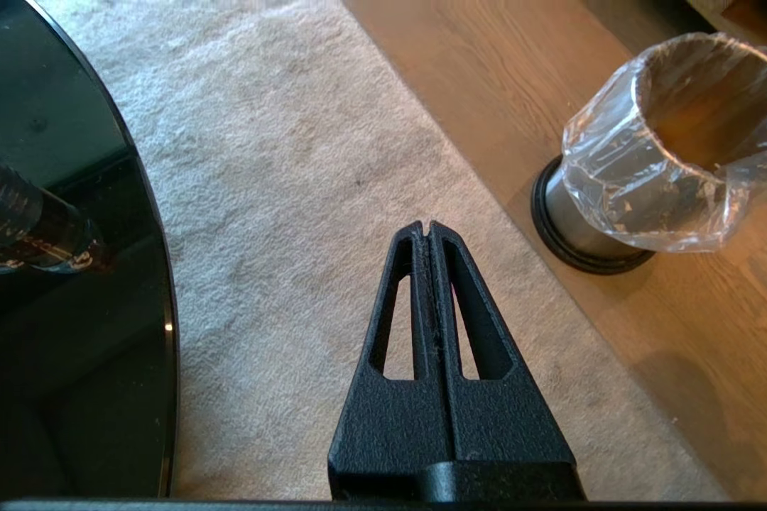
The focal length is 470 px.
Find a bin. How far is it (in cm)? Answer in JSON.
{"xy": [642, 191], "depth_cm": 50.2}
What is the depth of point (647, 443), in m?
0.702
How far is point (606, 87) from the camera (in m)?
0.562
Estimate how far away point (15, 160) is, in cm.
32.0
